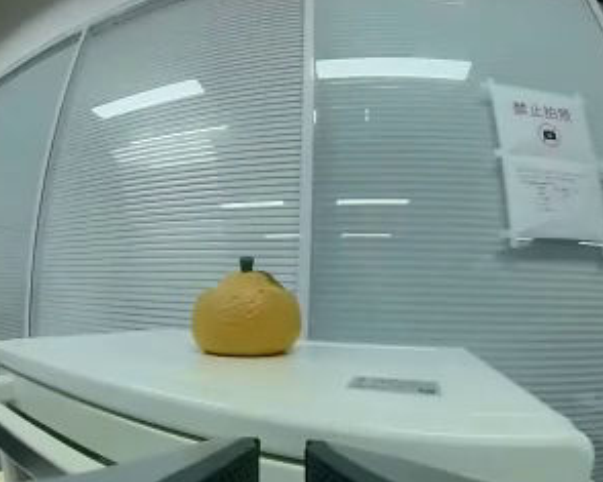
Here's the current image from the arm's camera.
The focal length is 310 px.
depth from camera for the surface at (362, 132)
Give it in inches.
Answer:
The image puts the surface at (362, 132) at a depth of 33.1 inches.
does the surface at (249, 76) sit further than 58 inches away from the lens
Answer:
no
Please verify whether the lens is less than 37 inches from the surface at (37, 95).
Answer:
no
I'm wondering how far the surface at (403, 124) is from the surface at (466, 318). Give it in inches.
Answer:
Taking depth into account, the surface at (466, 318) and the surface at (403, 124) are 21.2 inches apart.
